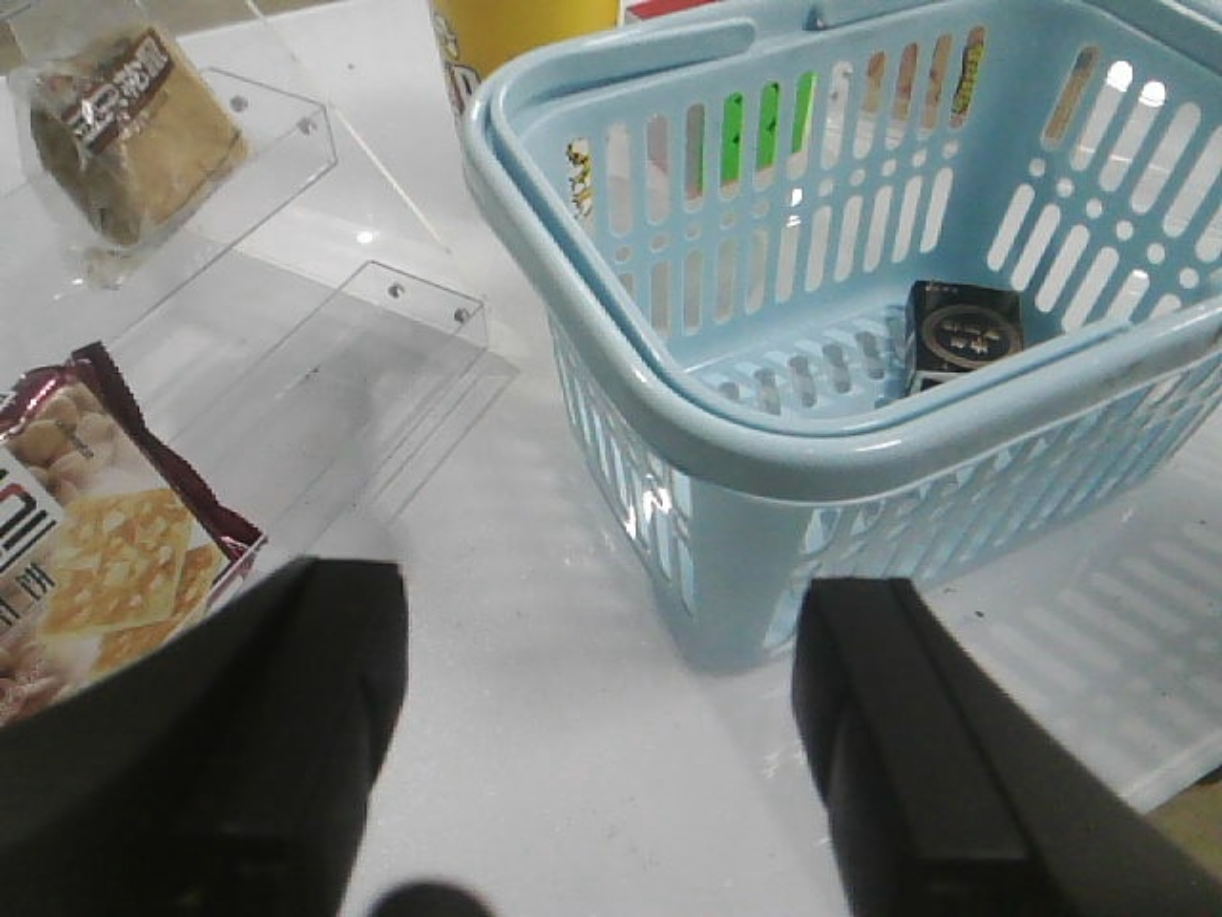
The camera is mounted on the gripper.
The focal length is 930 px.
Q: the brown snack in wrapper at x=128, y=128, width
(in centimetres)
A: around 7.4 cm
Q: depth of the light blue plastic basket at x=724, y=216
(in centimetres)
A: around 45.4 cm
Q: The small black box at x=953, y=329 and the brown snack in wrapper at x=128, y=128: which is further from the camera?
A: the small black box
